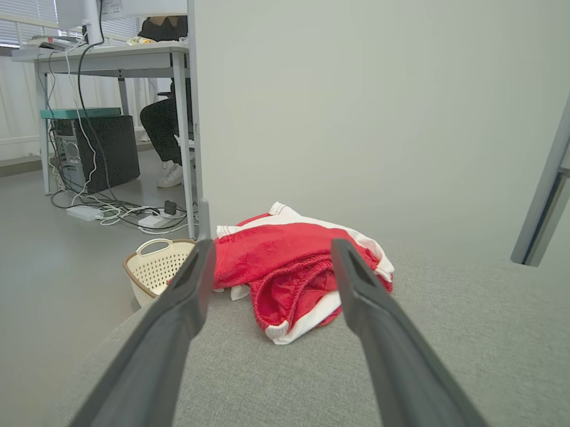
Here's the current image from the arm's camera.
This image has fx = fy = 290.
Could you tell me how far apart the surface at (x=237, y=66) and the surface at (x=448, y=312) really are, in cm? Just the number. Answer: 83.2
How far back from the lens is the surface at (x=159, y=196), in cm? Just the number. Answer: 163.6
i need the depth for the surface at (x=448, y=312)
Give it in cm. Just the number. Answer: 31.8
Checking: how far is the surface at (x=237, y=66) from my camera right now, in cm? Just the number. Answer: 85.9
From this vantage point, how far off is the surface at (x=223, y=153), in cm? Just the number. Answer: 96.9
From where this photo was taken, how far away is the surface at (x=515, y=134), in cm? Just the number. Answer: 67.8
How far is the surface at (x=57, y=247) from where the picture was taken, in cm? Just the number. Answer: 112.3
